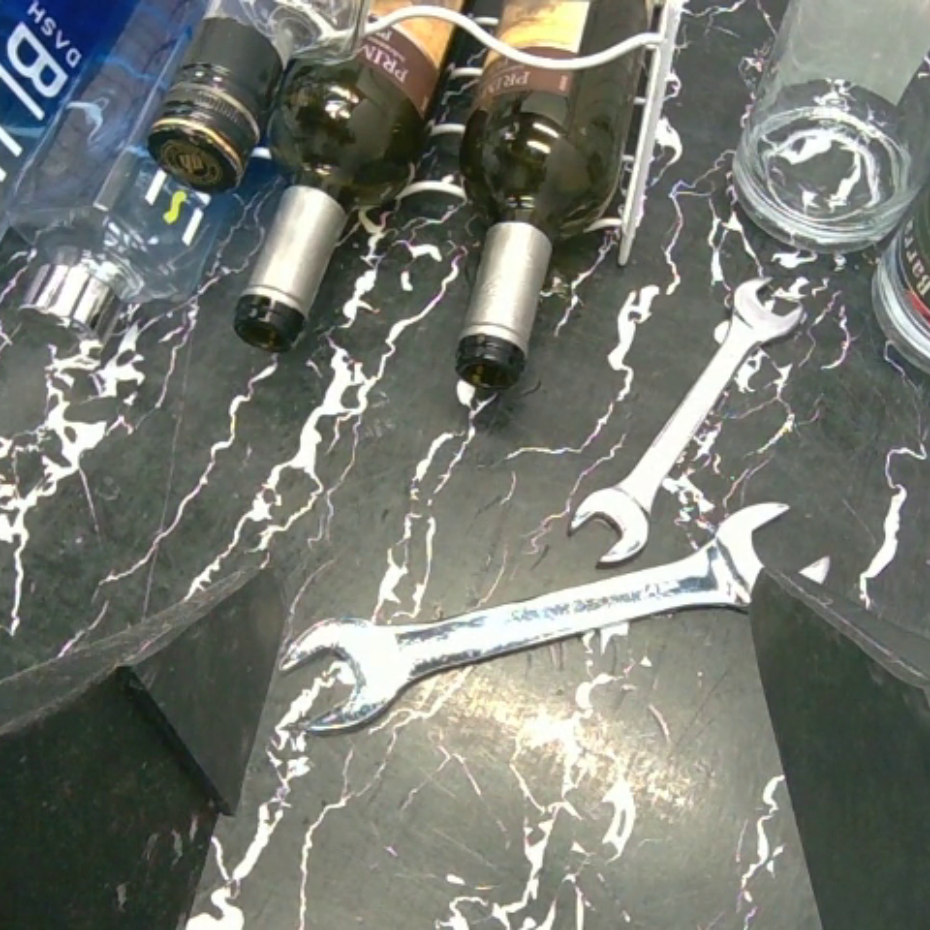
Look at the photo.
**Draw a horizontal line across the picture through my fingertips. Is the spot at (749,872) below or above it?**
Below

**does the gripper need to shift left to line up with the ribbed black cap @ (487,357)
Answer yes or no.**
Yes

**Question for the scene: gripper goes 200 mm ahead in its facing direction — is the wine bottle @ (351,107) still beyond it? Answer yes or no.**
Yes

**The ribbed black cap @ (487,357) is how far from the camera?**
337 mm

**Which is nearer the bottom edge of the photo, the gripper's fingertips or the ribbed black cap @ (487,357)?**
The gripper's fingertips

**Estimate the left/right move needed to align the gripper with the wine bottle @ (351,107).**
Left 70 mm

